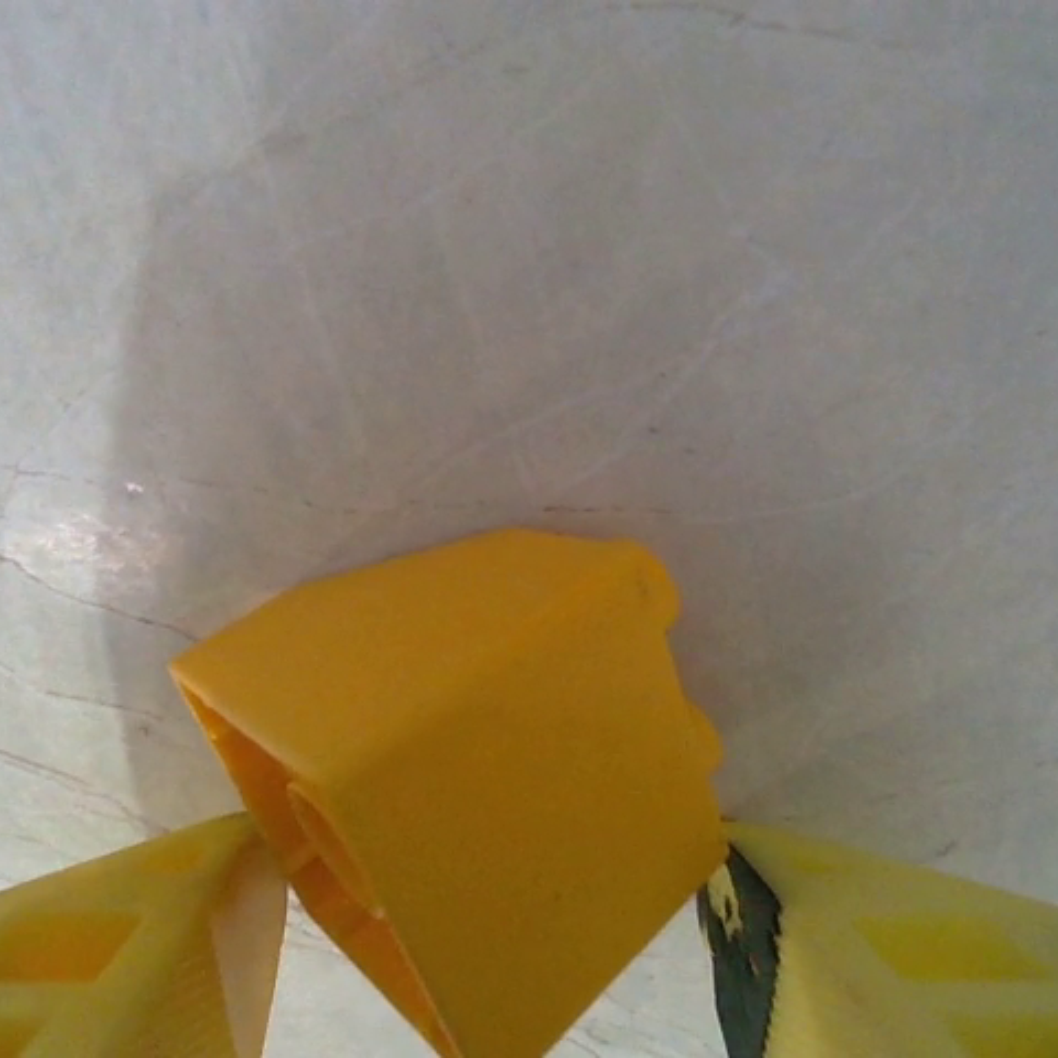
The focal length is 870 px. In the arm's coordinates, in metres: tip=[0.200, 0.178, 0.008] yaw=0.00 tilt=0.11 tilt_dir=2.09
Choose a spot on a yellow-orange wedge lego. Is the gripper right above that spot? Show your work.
Yellow-orange wedge lego: pixel (490, 772)
Spot straight below the gripper: (492, 858)
Offset right in the picture ≈ 0.002 m
Offset up in the picture ≈ 0.028 m
Picture right, in the arm's axes = (cos(yaw), sin(yaw)) = (cos(0.00), sin(0.00)) = (1.000, 0.000)
Picture up, in the arm's axes = (-sin(yaw), cos(yaw)) = (0.000, 1.000)
Move = offset right · picture right + offset up · picture up = 0.002 · (1.000, 0.000) + 0.028 · (0.000, 1.000) = (0.002, 0.028) m
Goal = tip + move = (0.200, 0.178) + (0.002, 0.028) = (0.202, 0.206) m
Distance to move = √(0.002² + 0.028²) = 0.028 m
Lined up (within 0.02 m)? 0.028 ≥ 0.02, so no
